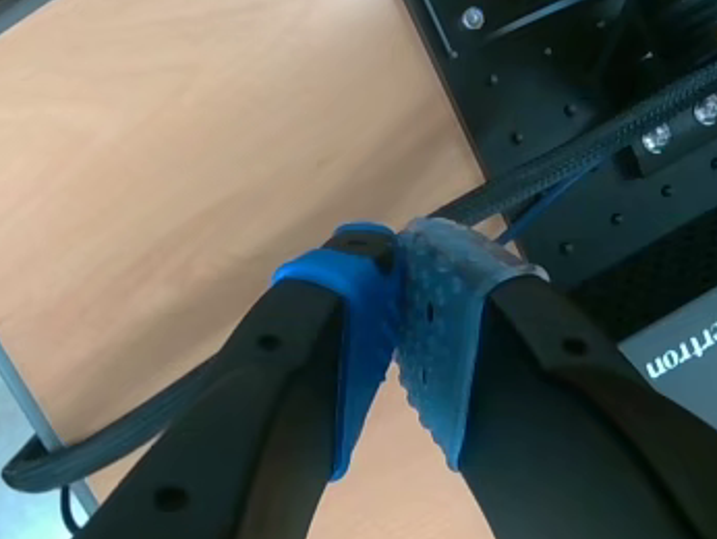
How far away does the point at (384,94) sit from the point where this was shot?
38.0 centimetres from the camera.
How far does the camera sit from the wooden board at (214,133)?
The depth is 36.7 centimetres.
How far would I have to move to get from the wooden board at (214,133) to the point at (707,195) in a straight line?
About 24.7 centimetres, straight-line.
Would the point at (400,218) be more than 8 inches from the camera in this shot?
Yep
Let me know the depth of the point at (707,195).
Close to 41.5 centimetres.
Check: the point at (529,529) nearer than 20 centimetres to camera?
Yep
